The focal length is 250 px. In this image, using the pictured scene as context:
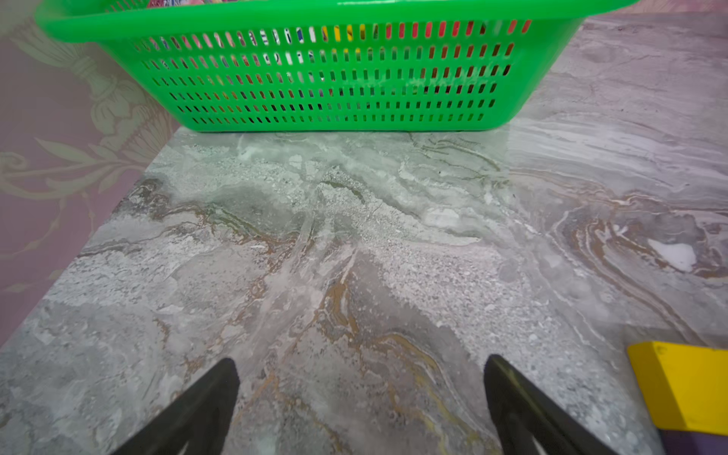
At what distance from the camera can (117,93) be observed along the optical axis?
0.849ft

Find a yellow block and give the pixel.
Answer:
(685, 385)

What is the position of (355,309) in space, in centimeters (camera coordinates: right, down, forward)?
(-0.3, 4.5, 14.2)

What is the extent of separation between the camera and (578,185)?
0.576 feet

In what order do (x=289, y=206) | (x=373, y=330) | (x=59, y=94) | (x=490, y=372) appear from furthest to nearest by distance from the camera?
(x=59, y=94) → (x=289, y=206) → (x=373, y=330) → (x=490, y=372)

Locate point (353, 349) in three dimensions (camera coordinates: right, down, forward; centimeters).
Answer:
(-0.4, 6.1, 13.1)

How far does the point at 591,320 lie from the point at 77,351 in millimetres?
276

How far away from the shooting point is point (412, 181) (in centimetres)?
18.9

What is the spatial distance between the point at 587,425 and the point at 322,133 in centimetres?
23.4

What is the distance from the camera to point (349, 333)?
0.447ft

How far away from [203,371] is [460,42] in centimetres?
21.7

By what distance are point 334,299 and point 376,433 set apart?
6.1 cm

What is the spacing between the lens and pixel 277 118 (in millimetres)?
211

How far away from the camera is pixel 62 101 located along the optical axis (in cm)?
21.7

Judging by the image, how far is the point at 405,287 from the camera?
147 millimetres

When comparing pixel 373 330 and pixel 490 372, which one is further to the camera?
pixel 373 330

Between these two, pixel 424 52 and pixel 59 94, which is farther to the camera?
pixel 59 94

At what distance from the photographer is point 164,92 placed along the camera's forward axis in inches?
7.53
